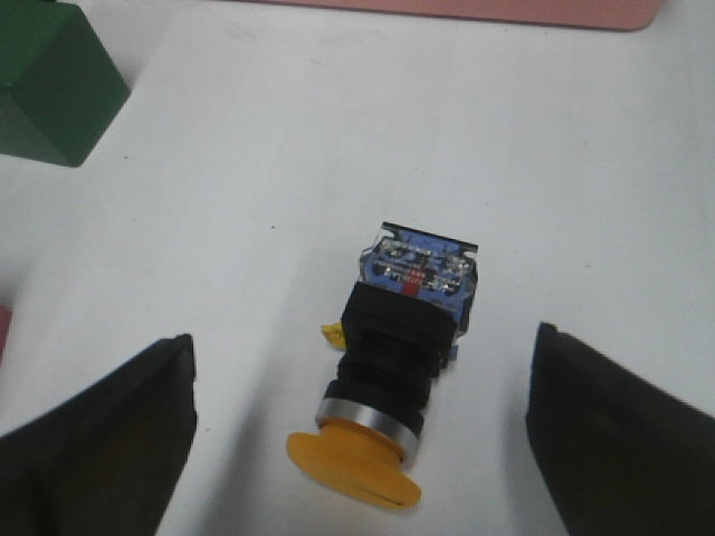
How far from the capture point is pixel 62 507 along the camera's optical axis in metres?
0.068

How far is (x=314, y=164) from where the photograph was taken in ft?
0.775

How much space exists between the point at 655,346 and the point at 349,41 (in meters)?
0.192

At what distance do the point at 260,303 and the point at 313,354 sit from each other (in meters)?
0.029

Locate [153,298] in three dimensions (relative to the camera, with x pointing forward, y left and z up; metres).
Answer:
(0.210, 0.078, -0.021)

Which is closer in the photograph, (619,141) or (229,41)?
(619,141)

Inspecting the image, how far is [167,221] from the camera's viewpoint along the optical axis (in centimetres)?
22.9

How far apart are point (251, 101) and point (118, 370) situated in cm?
19.3

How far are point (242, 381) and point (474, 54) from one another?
179mm

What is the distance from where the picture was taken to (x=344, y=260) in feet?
0.688

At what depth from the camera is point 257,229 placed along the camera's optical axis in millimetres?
222

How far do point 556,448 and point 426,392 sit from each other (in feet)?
0.202

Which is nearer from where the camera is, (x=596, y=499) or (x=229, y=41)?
(x=596, y=499)

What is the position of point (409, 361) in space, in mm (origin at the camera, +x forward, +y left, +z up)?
(155, -14, -33)

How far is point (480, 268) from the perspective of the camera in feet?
0.659

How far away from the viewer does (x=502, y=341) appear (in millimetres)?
186

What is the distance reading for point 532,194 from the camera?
8.45 inches

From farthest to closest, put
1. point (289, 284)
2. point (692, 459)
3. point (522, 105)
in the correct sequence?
1. point (522, 105)
2. point (289, 284)
3. point (692, 459)

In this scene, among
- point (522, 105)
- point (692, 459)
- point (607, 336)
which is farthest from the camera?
point (522, 105)

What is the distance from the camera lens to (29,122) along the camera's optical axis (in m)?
0.218

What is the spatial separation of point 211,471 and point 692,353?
157 mm

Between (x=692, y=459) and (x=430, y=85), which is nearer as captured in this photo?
(x=692, y=459)

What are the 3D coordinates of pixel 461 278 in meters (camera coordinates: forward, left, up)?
(0.168, -0.032, -0.011)
